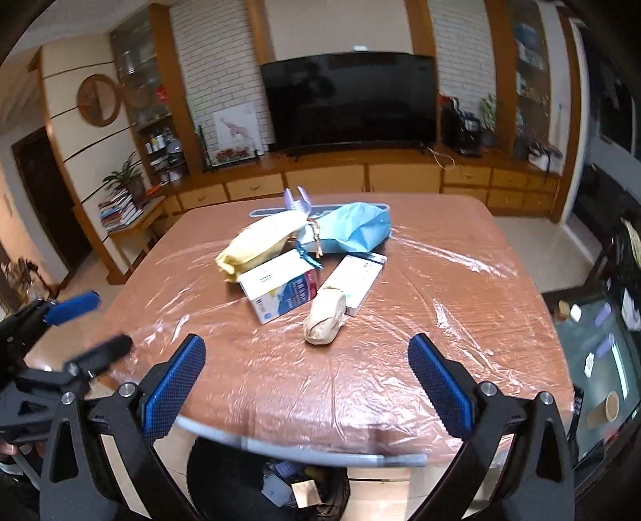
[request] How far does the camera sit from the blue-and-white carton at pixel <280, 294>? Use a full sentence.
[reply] From where the picture was taken, the blue-and-white carton at pixel <280, 294> is about 26.2 cm away.
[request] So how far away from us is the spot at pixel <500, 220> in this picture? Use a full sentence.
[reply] In camera coordinates, the spot at pixel <500, 220> has a depth of 162.6 cm.
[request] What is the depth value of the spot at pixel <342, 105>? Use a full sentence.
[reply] The spot at pixel <342, 105> has a depth from the camera of 144.3 cm.
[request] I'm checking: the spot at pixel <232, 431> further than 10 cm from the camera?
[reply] Yes.
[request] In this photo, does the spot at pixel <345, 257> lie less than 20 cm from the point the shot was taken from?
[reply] No.
